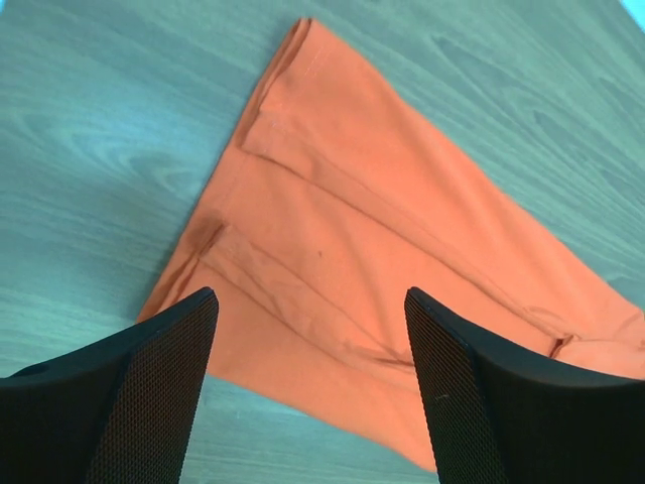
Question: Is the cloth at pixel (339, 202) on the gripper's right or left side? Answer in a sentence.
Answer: Aligning the TCP with the cloth at pixel (339, 202) requires a shift to the right.

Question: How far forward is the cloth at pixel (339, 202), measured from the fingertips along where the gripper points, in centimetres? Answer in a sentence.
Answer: In the gripper's forward direction, the gap from the tips to the cloth at pixel (339, 202) measures 11.6 cm.

